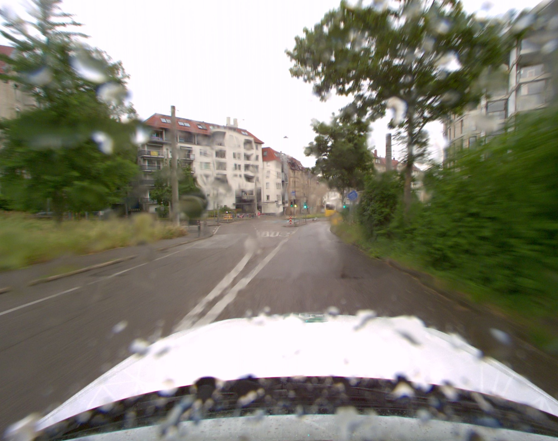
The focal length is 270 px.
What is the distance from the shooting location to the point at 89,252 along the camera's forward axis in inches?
447

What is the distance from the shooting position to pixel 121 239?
13.6 m

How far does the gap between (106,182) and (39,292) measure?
11.5m

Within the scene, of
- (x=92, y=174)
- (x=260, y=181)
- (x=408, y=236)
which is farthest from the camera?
(x=260, y=181)

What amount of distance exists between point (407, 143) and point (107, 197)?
14.0 m

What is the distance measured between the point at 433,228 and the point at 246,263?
5.51m

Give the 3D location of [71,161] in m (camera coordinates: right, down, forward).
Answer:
(-10.03, -2.88, 14.00)

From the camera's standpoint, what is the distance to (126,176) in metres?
15.3

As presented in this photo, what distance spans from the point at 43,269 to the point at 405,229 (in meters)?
11.3

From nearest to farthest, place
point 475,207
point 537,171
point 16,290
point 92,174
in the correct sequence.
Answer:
1. point 537,171
2. point 475,207
3. point 16,290
4. point 92,174

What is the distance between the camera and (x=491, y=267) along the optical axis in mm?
3908

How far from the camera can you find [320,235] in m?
18.6

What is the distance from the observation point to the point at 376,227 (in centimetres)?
1120

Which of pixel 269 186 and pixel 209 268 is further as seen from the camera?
pixel 269 186

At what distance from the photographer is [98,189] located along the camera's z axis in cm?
1349

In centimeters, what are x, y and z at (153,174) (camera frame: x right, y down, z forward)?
(-1985, -733, 4494)

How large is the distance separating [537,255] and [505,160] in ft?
4.70

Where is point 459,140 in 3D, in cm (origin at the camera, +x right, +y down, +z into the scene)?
(411, -179, 575)

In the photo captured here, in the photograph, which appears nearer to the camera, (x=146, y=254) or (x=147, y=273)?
(x=147, y=273)

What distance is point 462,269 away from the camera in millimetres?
4716

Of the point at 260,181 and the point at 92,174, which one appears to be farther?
the point at 260,181

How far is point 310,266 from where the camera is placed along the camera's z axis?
25.5ft

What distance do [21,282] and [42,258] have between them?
9.14 feet
